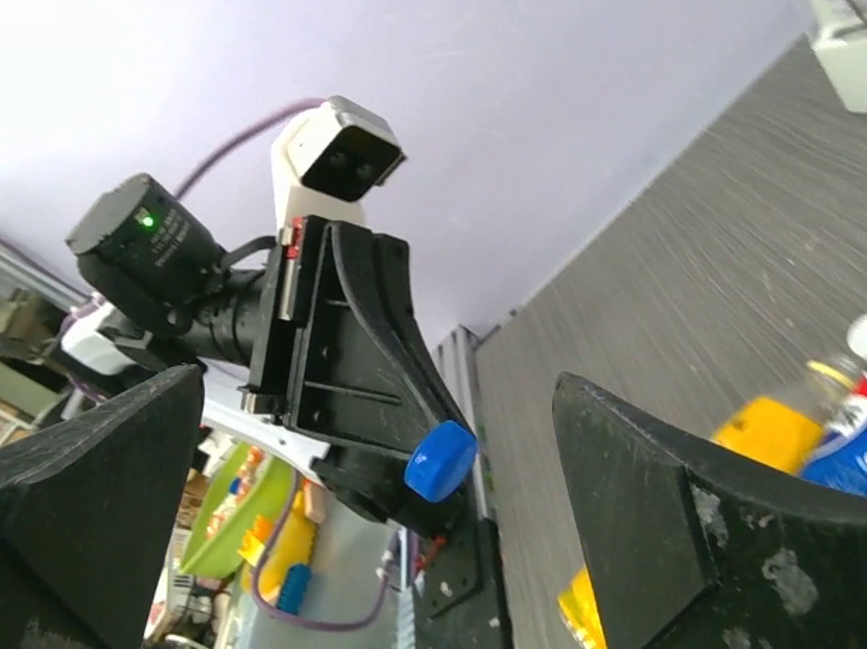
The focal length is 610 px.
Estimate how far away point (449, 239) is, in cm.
78.9
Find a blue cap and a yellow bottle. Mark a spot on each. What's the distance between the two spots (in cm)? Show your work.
Blue cap: pixel (438, 464), depth ≈ 22.3 cm
Yellow bottle: pixel (771, 431), depth ≈ 32.9 cm
Difference in the image plane ≈ 19.0 cm
Depth difference = 32.9 − 22.3 = 10.6 cm
Distance = √(difference in the image plane² + depth difference²) = √(19.0² + 10.6²) = 21.8 cm
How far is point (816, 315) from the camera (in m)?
0.398
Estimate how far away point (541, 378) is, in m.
0.623
